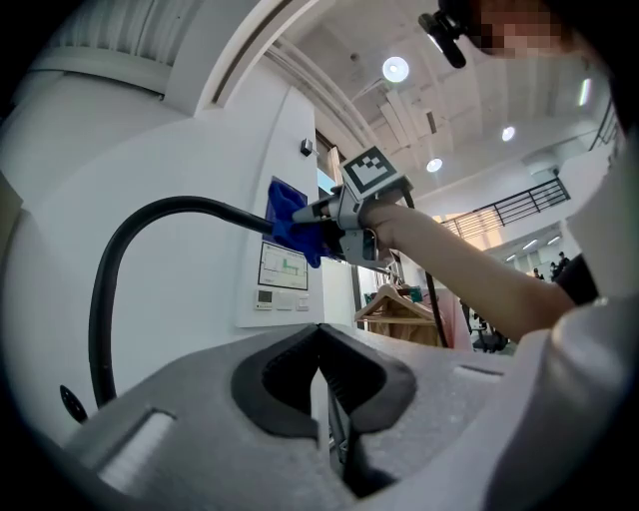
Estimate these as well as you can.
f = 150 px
Question: Camera-to-point (383, 308) range?
A. 69 cm B. 44 cm C. 28 cm D. 18 cm
Answer: A

Question: I'd like the distance from the camera to point (421, 160).
A. 193 cm B. 358 cm
Answer: B

Question: What distance separates point (272, 227) from the camera?
A. 25 cm B. 39 cm
Answer: A

Question: Say the depth of point (377, 178).
A. 17 cm B. 10 cm
Answer: A

Question: From the camera, how far is point (298, 157)?
A. 115 cm B. 65 cm C. 203 cm D. 37 cm
Answer: A

